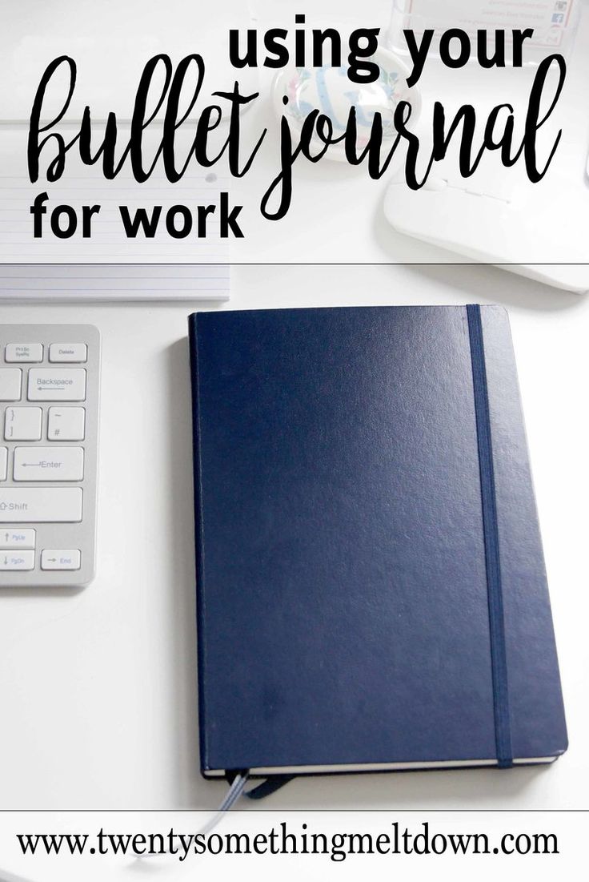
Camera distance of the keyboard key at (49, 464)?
56.2 centimeters.
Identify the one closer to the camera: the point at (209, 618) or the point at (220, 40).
The point at (209, 618).
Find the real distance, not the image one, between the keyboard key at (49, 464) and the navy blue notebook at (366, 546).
14.8 centimeters.
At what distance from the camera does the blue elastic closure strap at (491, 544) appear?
54.4 centimeters.
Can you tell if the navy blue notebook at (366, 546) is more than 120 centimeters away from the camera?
No.
